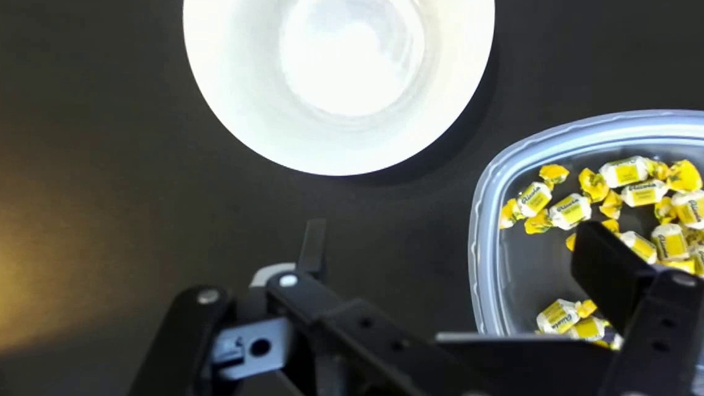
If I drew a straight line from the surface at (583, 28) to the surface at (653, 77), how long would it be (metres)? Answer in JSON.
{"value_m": 0.054}
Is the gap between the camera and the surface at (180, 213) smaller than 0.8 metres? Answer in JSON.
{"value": true}
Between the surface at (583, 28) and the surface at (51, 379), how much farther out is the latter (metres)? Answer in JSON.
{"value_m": 0.088}
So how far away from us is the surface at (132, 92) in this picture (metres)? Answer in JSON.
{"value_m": 0.337}
